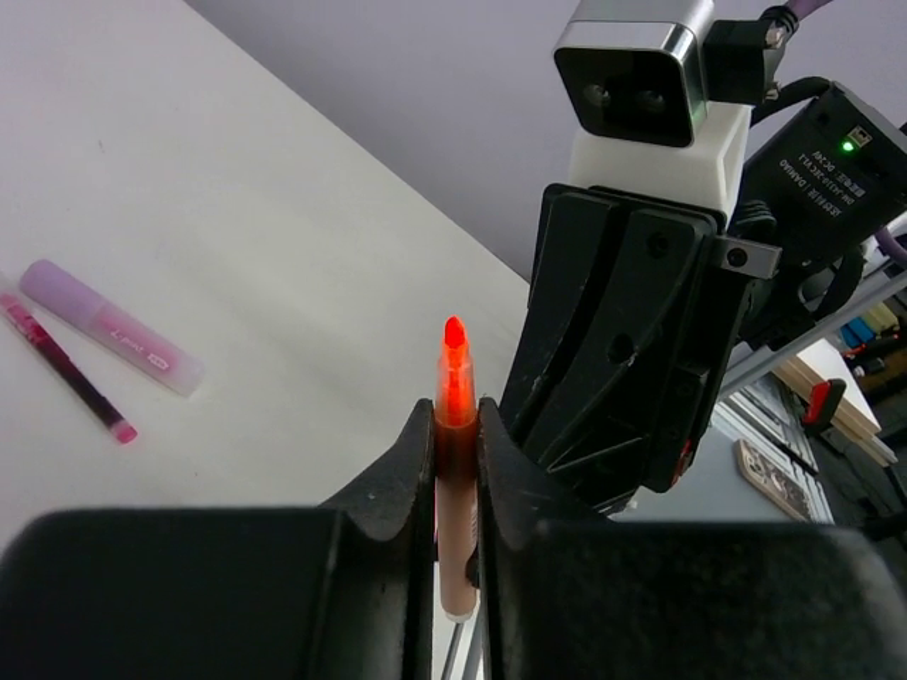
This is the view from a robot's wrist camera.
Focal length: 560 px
**Question:** Is the purple cap still farther away than 30 centimetres along the line the tool tip is pointing? Reply YES or NO.
**Answer:** NO.

**Question:** Is the pink-red pen located at (14,308) still farther away than 7 centimetres along the line the tool tip is pointing? Reply YES or NO.
**Answer:** YES.

**Question:** how far r the fingers from the orange pen located at (455,407)
Use a full sentence.
**Answer:** The separation between the fingertips and the orange pen located at (455,407) measures 1.9 centimetres.

**Question:** The pink-red pen located at (14,308) sideways from the fingers: how far? Use a full sentence.
**Answer:** In the left-right direction, the pink-red pen located at (14,308) is displaced from the claw by 25.8 centimetres to the left.

**Question:** left or right for the purple cap
Use a full sentence.
**Answer:** The purple cap lies to the gripper's left.

